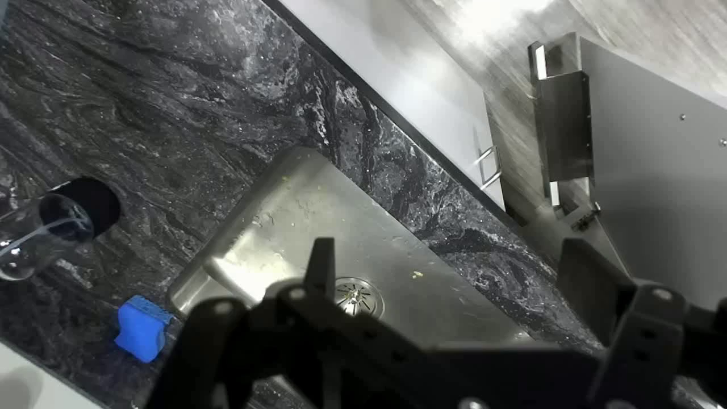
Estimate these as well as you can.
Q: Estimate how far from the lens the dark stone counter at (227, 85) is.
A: It's 46.4 centimetres away.
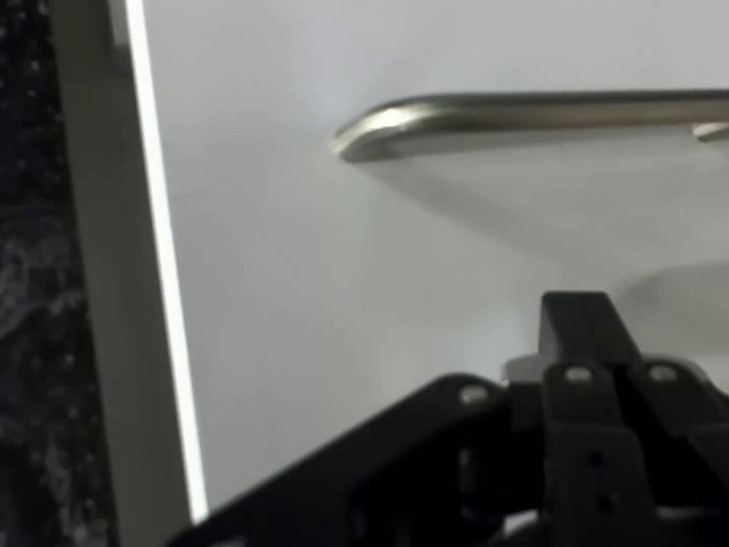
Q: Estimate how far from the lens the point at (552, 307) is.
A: It's 15.5 centimetres away.
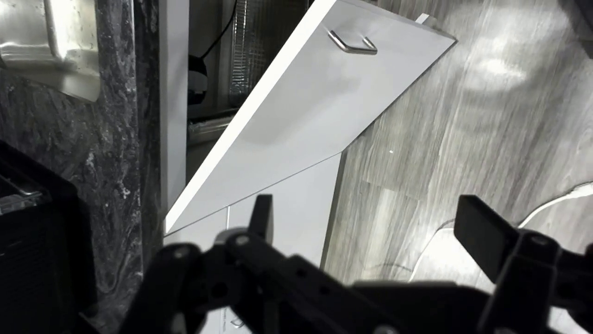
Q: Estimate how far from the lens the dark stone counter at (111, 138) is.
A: It's 51.5 centimetres away.
